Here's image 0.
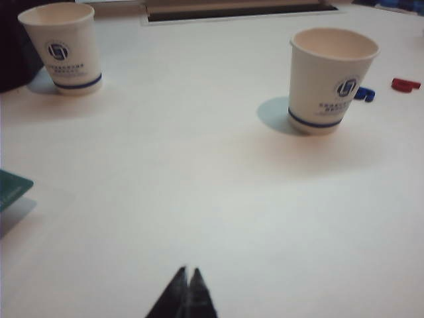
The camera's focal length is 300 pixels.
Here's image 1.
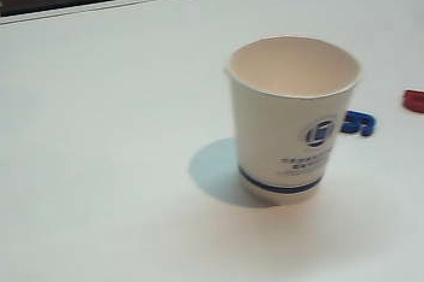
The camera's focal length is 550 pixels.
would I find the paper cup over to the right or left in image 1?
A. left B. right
B
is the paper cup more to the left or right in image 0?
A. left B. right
B
